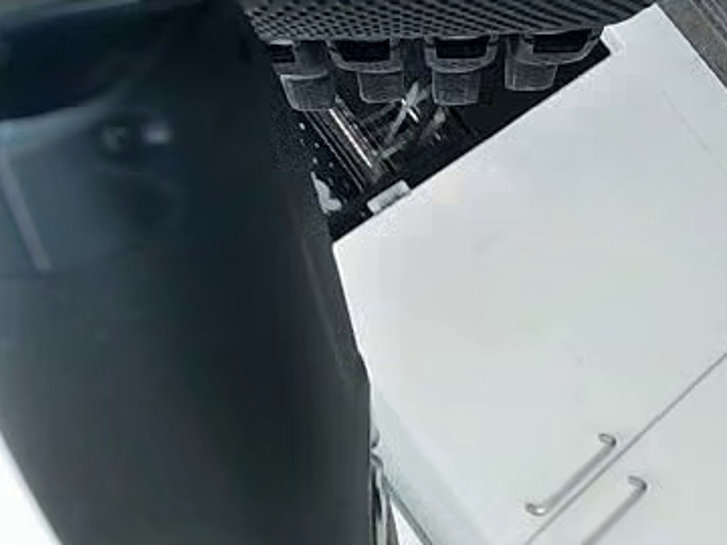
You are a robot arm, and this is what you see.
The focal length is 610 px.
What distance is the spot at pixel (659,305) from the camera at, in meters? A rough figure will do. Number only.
0.82
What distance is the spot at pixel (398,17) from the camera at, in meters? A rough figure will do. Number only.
0.07
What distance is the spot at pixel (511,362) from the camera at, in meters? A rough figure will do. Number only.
0.78
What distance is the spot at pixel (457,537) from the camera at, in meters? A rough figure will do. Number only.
0.72
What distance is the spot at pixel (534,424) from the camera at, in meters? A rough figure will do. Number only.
0.76
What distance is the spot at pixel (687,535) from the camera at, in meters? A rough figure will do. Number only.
0.76
